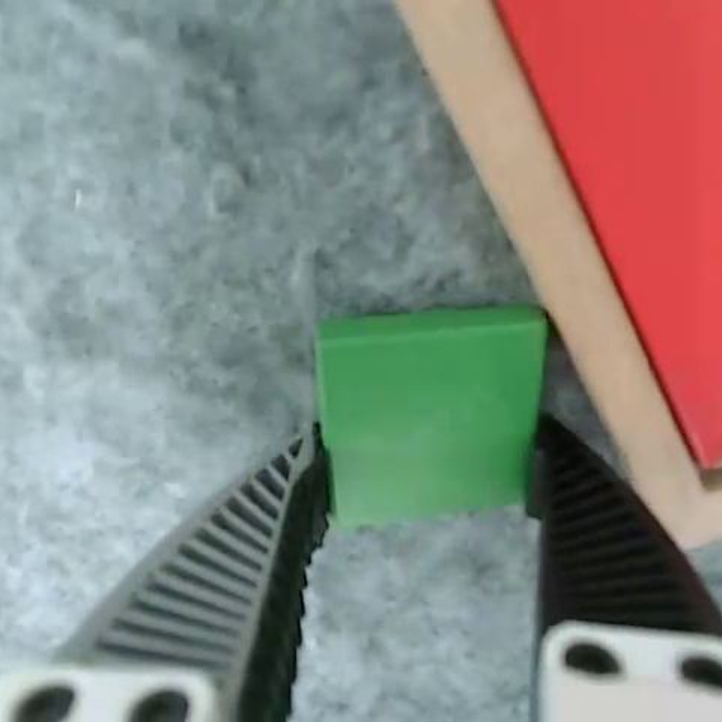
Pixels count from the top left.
Q1. Drawing a vertical line through the red triangle, how many of the green square and the red triangle lie strictly to its right in the picture: none or one?
A1. None

Q2. If the photo is flipped horizontally, on which side of the green square would the red triangle appear: left or right?
A2. Left

